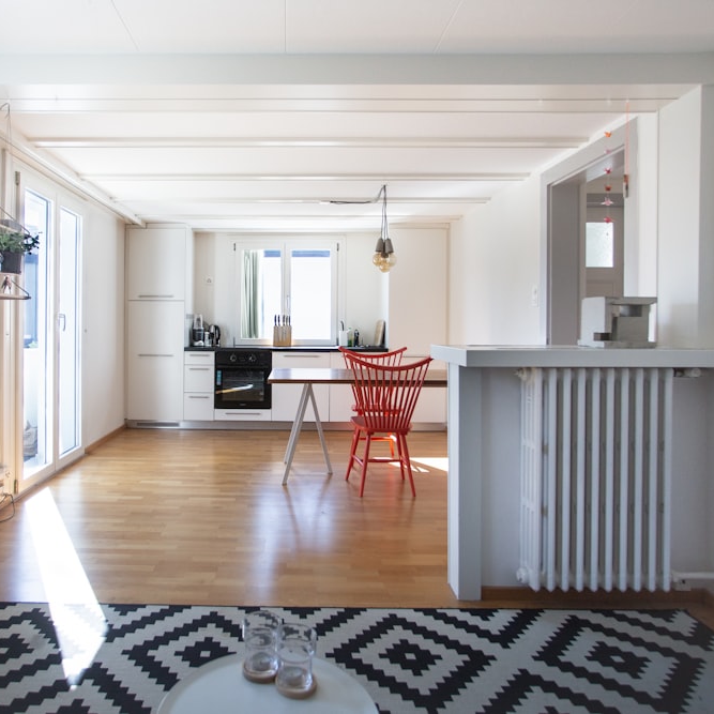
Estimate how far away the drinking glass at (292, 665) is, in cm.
120.4
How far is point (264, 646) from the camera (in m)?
1.275
